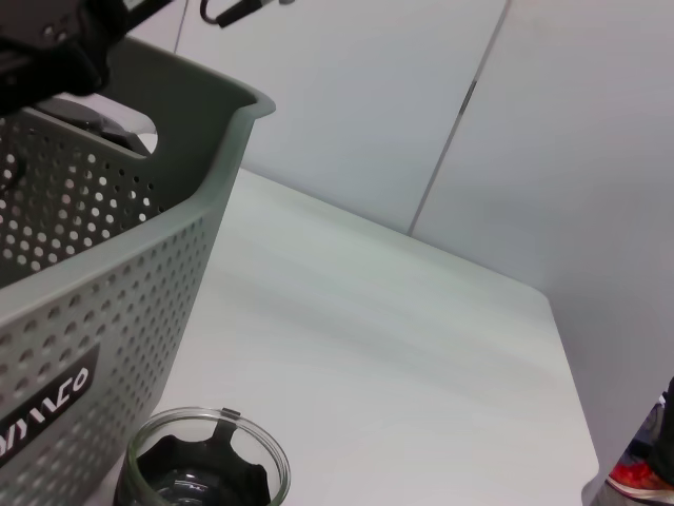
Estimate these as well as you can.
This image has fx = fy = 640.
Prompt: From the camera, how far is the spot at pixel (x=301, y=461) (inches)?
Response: 15.0

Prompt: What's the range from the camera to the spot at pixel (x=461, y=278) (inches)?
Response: 30.0

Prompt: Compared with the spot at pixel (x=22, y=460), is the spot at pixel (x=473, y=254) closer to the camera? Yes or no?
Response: no

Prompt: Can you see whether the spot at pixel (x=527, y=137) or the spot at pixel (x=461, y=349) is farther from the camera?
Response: spot at pixel (x=527, y=137)

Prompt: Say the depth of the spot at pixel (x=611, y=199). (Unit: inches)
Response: 29.7

